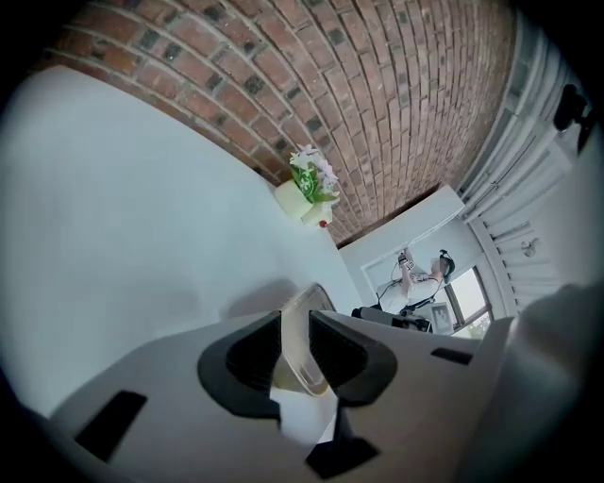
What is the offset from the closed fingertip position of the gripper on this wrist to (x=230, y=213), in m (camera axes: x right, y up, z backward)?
(-0.127, 0.103, -0.119)

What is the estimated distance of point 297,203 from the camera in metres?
0.402

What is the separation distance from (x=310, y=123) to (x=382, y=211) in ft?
3.129

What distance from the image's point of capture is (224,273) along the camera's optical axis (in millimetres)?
167

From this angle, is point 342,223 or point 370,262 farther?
point 370,262

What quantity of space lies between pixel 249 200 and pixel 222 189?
68 mm

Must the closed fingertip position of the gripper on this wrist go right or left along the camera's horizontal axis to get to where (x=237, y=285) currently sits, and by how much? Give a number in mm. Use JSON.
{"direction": "left", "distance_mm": 91}

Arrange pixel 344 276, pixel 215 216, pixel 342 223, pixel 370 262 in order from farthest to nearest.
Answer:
pixel 370 262 → pixel 342 223 → pixel 344 276 → pixel 215 216

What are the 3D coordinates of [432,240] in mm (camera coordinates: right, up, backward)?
(1934, 37, -1637)

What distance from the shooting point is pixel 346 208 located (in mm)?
816

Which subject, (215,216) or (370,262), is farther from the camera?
(370,262)

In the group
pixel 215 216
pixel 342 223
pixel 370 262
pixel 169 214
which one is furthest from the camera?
pixel 370 262

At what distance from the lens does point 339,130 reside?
371 millimetres

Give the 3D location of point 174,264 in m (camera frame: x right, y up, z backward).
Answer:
(-0.131, -0.023, -0.119)

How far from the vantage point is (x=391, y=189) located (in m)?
0.776

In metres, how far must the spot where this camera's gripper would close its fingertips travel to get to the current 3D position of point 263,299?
0.114

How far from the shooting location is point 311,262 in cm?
40.6

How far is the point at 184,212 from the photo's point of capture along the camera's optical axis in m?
0.154

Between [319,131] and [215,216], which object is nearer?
[215,216]

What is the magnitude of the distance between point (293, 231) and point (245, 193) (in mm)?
166

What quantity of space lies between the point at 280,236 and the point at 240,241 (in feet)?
0.411

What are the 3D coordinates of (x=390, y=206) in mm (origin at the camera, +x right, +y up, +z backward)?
(706, 287, -990)

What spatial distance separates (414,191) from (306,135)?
1041 millimetres

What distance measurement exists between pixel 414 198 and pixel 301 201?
1.209 meters

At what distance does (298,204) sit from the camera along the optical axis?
1.325 ft

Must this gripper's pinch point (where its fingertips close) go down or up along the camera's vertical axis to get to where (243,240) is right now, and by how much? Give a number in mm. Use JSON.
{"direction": "up", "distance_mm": 58}

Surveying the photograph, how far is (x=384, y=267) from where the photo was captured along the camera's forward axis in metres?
1.418
